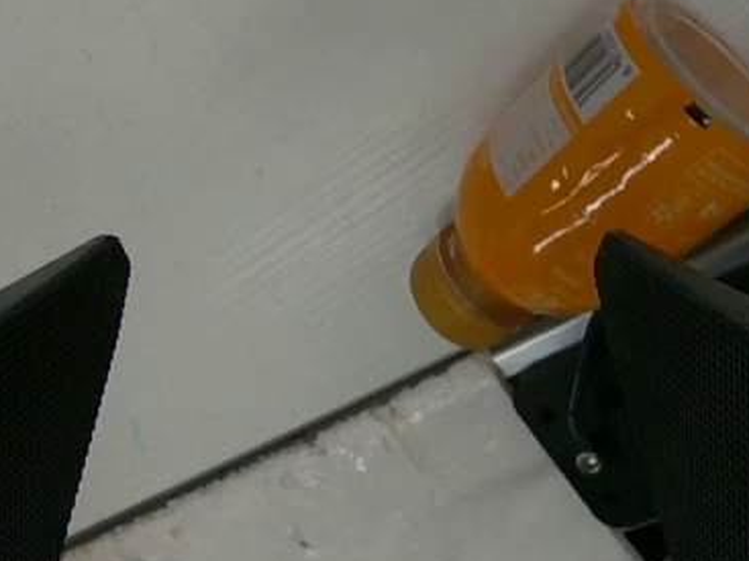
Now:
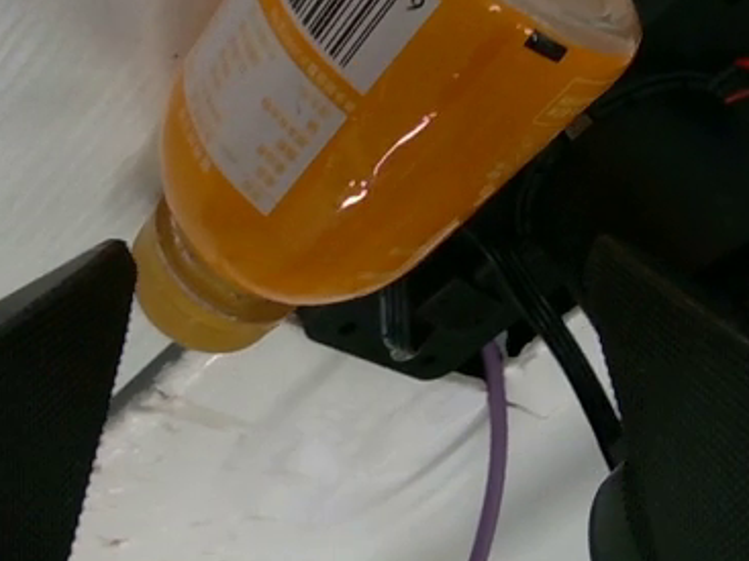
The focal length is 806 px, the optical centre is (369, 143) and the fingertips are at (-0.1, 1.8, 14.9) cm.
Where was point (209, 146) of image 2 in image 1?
[492, 153]
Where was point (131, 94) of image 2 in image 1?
[458, 160]
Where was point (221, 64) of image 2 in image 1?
[516, 109]
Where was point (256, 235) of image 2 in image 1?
[499, 218]
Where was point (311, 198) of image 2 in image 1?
[537, 191]
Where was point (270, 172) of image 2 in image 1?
[519, 169]
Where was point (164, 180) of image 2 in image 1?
[456, 201]
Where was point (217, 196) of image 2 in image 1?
[484, 186]
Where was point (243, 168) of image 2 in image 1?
[505, 166]
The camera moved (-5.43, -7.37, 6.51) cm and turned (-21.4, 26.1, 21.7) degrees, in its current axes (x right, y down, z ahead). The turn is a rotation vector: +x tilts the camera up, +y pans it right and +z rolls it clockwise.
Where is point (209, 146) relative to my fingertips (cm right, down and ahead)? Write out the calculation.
Match in image 1: (492, 153)
Lens distortion: small
Without the rotation = (492, 153) rotated by (21.4, -26.1, -21.7) degrees = (47, -142)
Parallax in y = -142 − 146 = -288 px
Pixels from centre = -142 − 143 = -285 px
Depth = (focal length × move down − pixels from centre × move ahead) ÷ parallax = (806 × (-7.37) − (-285) × 6.51) ÷ (-288) = (-5940.22 − (-1855.35)) ÷ (-288) = -4084.87 ÷ (-288) = 14.2 cm
Right of the camera = (x − centre x) × depth ÷ focal length = (209 − 369) × 14.2 ÷ 806 = -2.8 cm
Down from the camera = (y − centre y) × depth ÷ focal length = (146 − 143) × 14.2 ÷ 806 = 0.1 cm
From the fingertips = (right, down, depth) − fingertips = (-2.8, 0.1, 14.2) − (-0.1, 1.8, 14.9) = (-2.7, -1.7, -0.7) cm
Between the fingers? maybe
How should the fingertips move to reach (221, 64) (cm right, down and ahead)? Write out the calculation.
Match in image 1: (516, 109)
Lens distortion: small
Without the rotation = (516, 109) rotated by (21.4, -26.1, -21.7) degrees = (51, -201)
Parallax in y = -201 − 64 = -265 px
Pixels from centre = -201 − 143 = -344 px
Depth = (focal length × move down − pixels from centre × move ahead) ÷ parallax = (806 × (-7.37) − (-344) × 6.51) ÷ (-265) = (-5940.22 − (-2239.44)) ÷ (-265) = -3700.78 ÷ (-265) = 14.0 cm
Right of the camera = (x − centre x) × depth ÷ focal length = (221 − 369) × 14.0 ÷ 806 = -2.6 cm
Down from the camera = (y − centre y) × depth ÷ focal length = (64 − 143) × 14.0 ÷ 806 = -1.4 cm
From the fingertips = (right, down, depth) − fingertips = (-2.6, -1.4, 14.0) − (-0.1, 1.8, 14.9) = (-2.5, -3.2, -0.9) cm
Between the fingers? no
